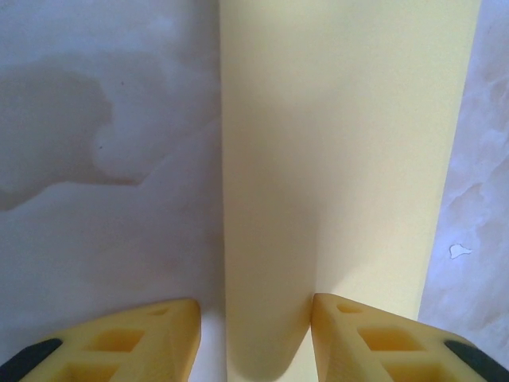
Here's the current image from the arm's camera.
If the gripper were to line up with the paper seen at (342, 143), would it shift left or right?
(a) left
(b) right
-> b
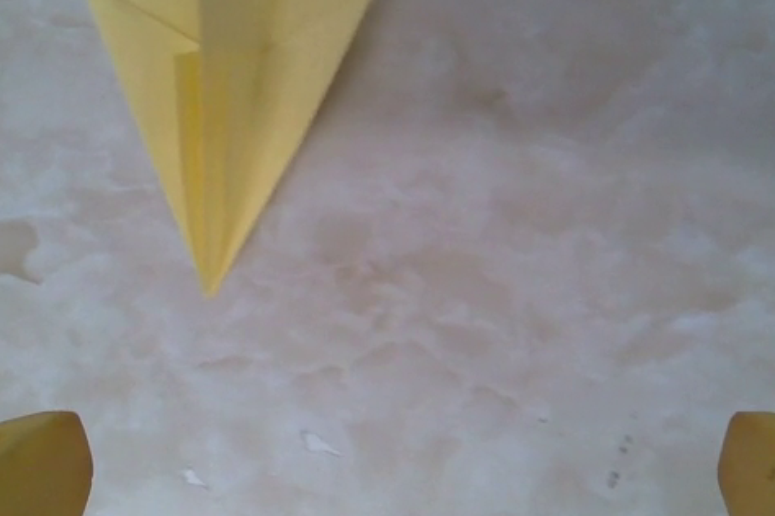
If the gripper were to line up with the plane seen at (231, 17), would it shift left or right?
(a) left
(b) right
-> a
